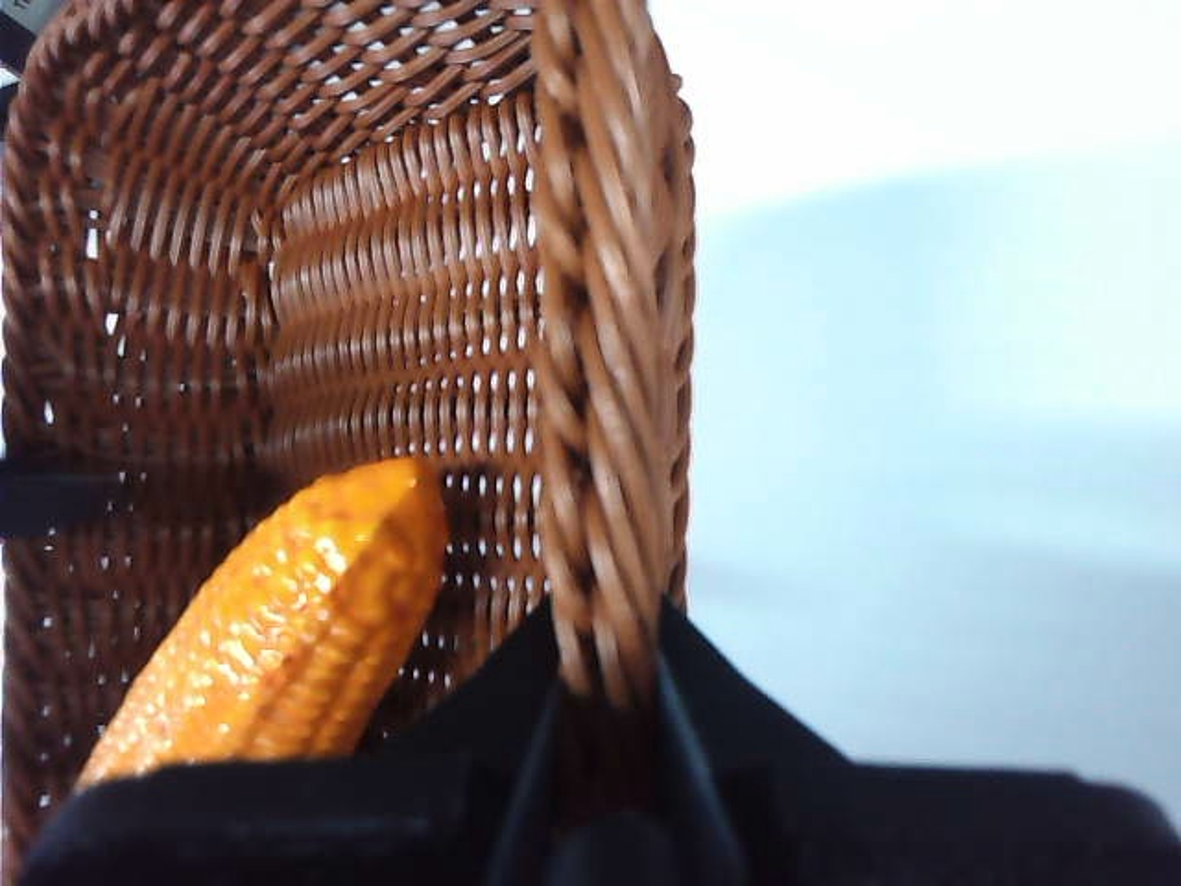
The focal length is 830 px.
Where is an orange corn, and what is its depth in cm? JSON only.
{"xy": [277, 665], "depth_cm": 16.2}
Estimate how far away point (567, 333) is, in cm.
10.3
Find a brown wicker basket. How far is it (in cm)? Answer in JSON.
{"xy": [322, 235], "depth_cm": 23.9}
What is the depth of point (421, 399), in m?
0.210
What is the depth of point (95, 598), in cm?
21.9
